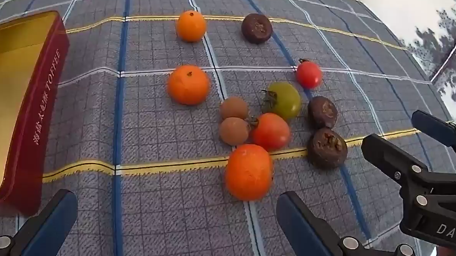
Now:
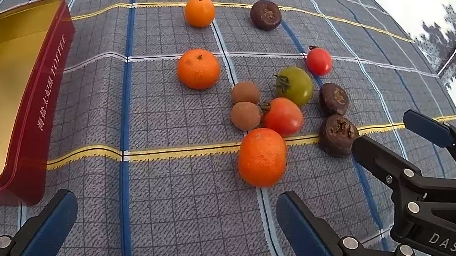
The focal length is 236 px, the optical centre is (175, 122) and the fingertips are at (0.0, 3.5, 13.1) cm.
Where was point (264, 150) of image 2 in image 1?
[250, 167]
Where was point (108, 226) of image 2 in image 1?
[101, 237]
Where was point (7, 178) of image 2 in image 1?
[5, 190]
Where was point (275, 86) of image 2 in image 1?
[264, 101]
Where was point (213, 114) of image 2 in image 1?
[203, 129]
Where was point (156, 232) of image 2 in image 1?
[147, 243]
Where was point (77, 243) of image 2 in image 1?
[72, 253]
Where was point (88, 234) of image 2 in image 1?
[82, 245]
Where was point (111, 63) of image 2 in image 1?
[104, 78]
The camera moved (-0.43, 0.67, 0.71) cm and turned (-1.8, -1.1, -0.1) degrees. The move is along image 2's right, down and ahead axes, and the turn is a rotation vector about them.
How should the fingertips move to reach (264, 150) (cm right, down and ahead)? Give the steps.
Match in image 1: (250, 167)
Lens distortion: too large to triangulate
Estimated depth ≈ 14.3 cm
Right of the camera ≈ 5.7 cm
Down from the camera ≈ 1.8 cm
Offset = (right, down, depth) - fingertips = (5.7, 1.8, 14.3) - (0.0, 3.5, 13.1) = (5.7, -1.7, 1.2) cm
If I closed now, would that point be between the fingertips? no
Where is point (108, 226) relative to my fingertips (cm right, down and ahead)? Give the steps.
Match in image 1: (101, 237)
Lens distortion: too large to triangulate
Estimated depth ≈ 13.9 cm
Right of the camera ≈ -4.4 cm
Down from the camera ≈ 6.8 cm
Offset = (right, down, depth) - fingertips = (-4.4, 6.8, 13.9) - (0.0, 3.5, 13.1) = (-4.4, 3.3, 0.8) cm
If I closed now, would that point be between the fingertips? no
